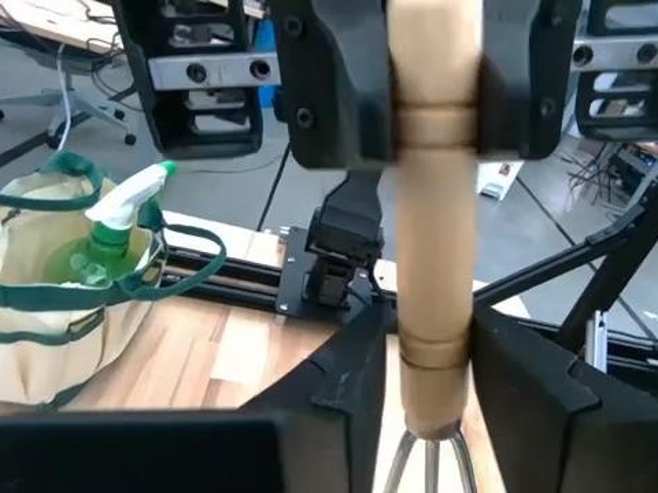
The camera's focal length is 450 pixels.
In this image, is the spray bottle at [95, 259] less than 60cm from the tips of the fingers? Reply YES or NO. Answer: YES.
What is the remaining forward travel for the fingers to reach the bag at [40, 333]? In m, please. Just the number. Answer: 0.173
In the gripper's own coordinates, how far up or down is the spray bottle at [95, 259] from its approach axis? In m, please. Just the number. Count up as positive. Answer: -0.091
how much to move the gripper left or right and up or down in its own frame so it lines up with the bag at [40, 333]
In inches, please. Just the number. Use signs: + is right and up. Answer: -10.1, -4.1
